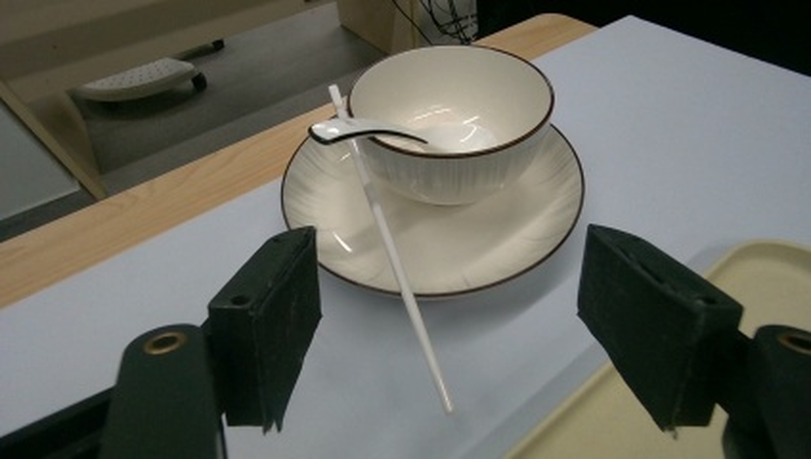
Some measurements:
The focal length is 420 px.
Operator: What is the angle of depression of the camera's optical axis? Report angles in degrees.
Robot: 49°.
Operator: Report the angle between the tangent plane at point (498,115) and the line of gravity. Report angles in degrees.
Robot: 33°.
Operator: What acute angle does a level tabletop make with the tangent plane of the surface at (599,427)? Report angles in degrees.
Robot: 3°.
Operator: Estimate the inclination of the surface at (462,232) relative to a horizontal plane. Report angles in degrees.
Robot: 3°.
